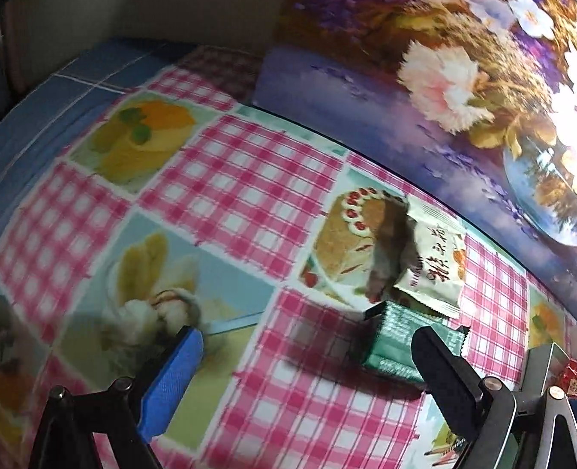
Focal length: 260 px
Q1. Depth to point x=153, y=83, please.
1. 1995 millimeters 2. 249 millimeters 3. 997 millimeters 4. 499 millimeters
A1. 2. 249 millimeters

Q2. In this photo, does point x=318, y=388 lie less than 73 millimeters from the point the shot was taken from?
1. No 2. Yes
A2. 1. No

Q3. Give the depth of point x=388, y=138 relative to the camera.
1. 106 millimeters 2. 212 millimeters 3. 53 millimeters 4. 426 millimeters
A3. 2. 212 millimeters

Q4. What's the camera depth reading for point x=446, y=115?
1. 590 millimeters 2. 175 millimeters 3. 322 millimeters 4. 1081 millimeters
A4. 2. 175 millimeters

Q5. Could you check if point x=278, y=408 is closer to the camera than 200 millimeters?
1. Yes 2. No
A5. 1. Yes

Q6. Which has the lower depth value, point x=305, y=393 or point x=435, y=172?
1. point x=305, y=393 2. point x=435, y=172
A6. 1. point x=305, y=393

